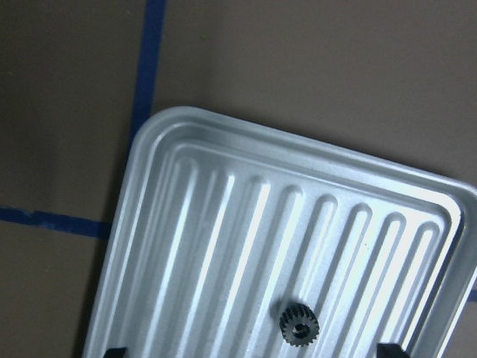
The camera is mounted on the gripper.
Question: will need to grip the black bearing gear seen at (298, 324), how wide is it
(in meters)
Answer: 0.020 meters

